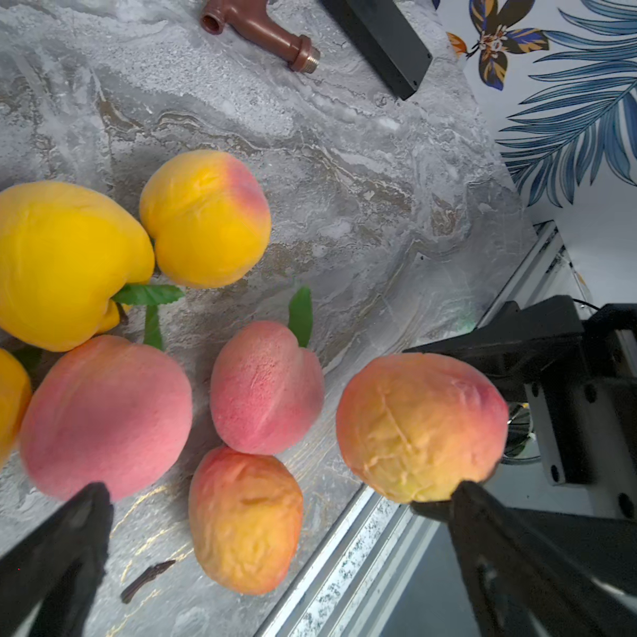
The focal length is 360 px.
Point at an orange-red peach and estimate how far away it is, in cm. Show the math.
Pixel: (244, 492)
Edge pixels: (189, 510), (299, 534)
Size in the image = √((299 − 189)² + (534 − 510)²) = 113 px
True size ≈ 6.4 cm
Distance = focal length × true size ÷ size in the image = 360 × 6.4 ÷ 113 = 20.4 cm
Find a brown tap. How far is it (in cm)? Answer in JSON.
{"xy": [276, 43], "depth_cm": 30.6}
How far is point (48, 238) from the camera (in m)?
0.155
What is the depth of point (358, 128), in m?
0.363
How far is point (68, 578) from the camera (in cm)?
7.7
